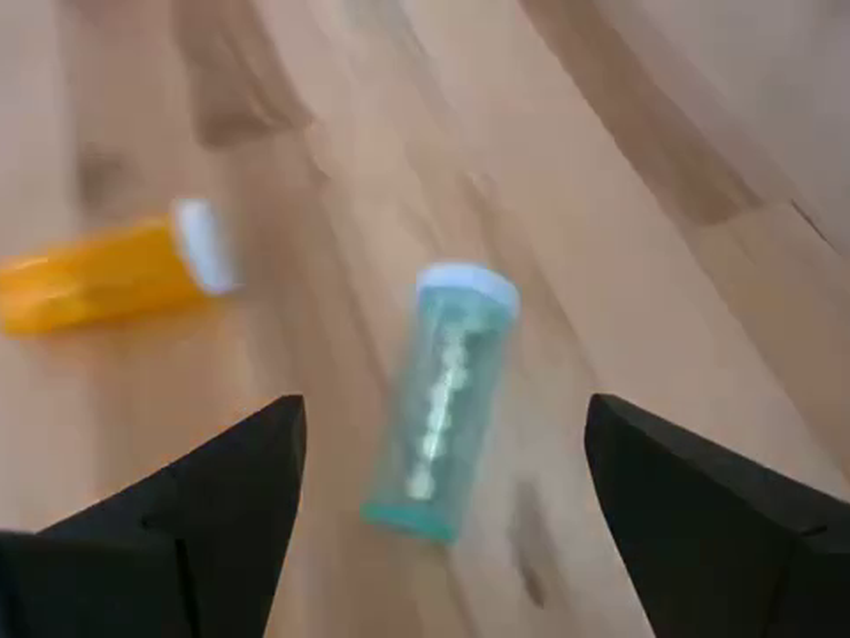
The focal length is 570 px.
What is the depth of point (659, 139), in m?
0.188
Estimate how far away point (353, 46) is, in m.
0.214
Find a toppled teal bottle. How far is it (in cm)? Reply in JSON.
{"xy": [438, 403], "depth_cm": 15.2}
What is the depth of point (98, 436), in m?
0.152
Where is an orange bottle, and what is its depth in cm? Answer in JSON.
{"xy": [103, 275], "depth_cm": 15.4}
